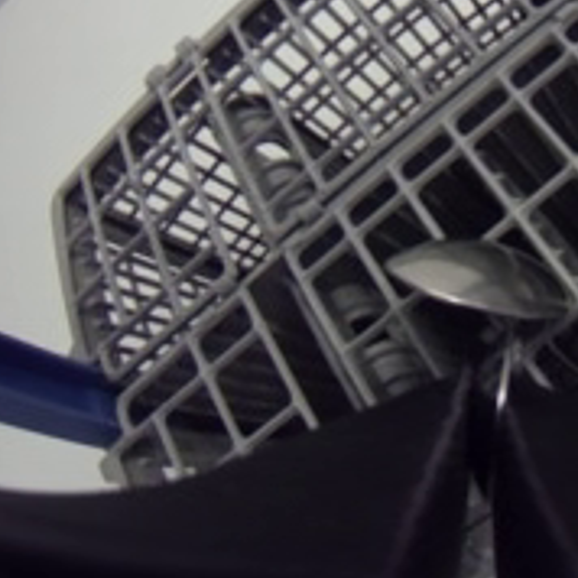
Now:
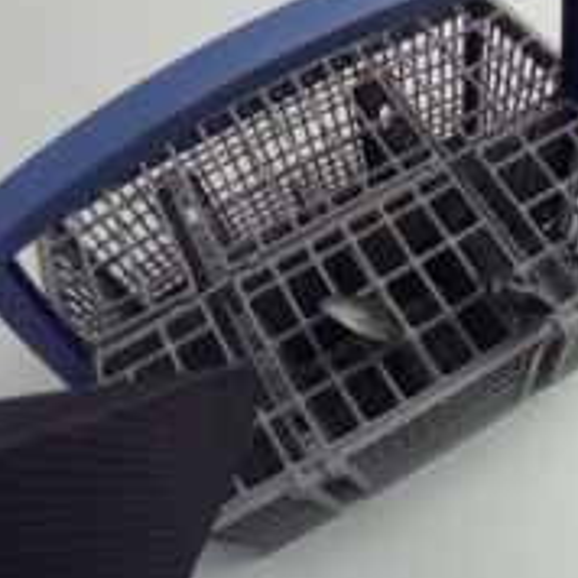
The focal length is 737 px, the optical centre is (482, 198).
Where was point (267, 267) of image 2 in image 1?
[334, 219]
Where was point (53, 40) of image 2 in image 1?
out of view
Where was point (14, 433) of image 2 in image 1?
on the gripper
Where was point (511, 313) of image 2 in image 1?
out of view
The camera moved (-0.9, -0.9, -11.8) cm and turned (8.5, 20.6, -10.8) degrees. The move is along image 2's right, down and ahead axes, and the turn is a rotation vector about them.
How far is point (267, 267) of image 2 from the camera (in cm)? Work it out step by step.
Same point in image 1: (334, 219)
Lens distortion: too large to triangulate
Estimated depth ≈ 24.8 cm
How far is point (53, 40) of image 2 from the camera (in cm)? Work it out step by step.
Same point in image 1: out of view, so can't triangulate
Estimated depth ≈ 45.6 cm
